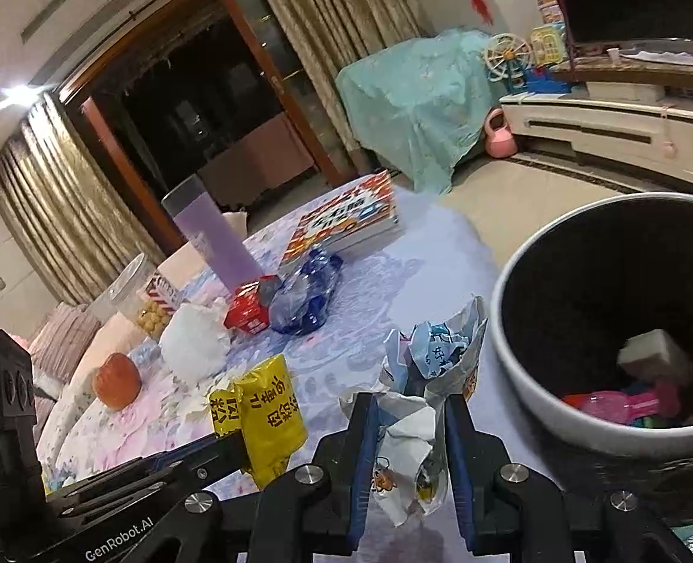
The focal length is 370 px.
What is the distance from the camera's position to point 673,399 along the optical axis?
0.667 ft

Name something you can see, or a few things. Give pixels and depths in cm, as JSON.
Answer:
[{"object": "apple", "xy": [116, 380], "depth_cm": 49.4}]

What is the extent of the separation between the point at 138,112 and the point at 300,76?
177.4 centimetres

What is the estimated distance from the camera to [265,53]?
7.621 ft

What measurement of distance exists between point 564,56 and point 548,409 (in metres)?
1.638

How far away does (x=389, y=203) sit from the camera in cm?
43.8

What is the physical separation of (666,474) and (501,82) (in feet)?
6.339

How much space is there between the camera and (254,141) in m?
3.534

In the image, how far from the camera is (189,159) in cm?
340.1

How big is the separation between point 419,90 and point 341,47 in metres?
0.969

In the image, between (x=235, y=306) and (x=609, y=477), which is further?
(x=235, y=306)

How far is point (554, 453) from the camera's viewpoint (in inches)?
5.49

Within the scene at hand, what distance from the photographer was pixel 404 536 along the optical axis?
14.9 cm

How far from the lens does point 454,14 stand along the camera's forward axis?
1868 millimetres

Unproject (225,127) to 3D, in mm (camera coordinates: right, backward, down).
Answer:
(-1250, -3327, -1535)

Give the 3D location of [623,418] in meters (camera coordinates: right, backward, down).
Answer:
(0.230, -0.229, 0.114)

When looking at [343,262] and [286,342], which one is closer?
[286,342]

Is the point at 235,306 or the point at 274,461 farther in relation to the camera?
the point at 235,306
